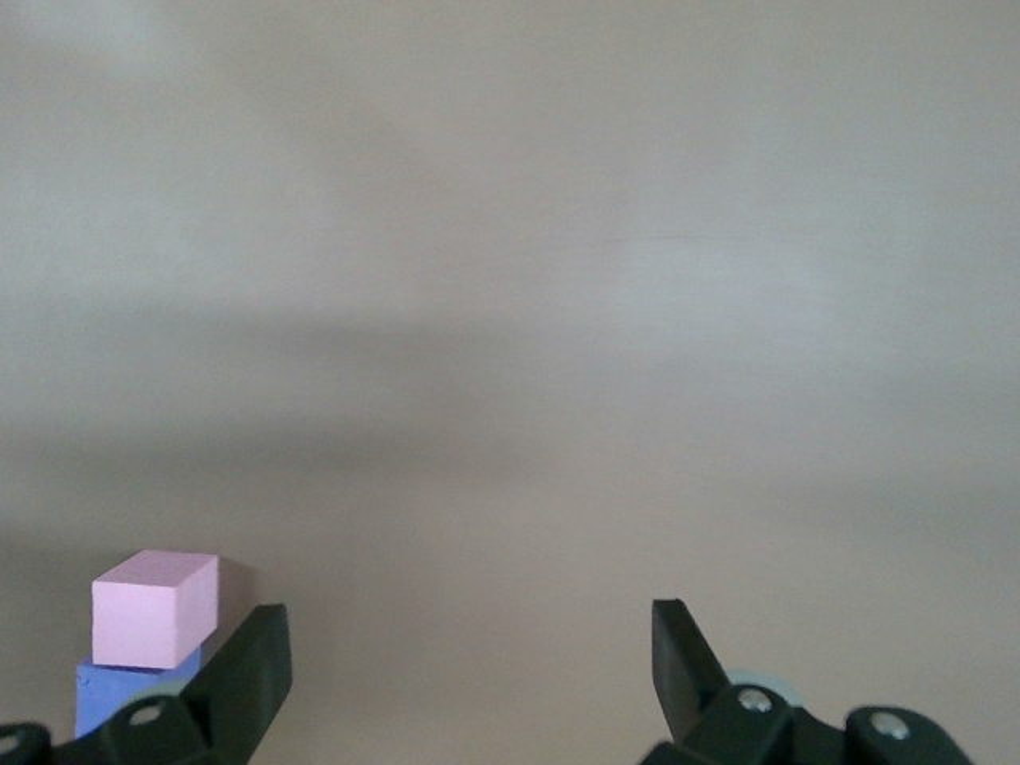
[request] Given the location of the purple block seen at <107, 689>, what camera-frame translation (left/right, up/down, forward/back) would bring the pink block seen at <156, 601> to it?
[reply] left 0.031 m; down 0.059 m; back 0.005 m
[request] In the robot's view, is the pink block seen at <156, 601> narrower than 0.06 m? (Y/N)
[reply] N
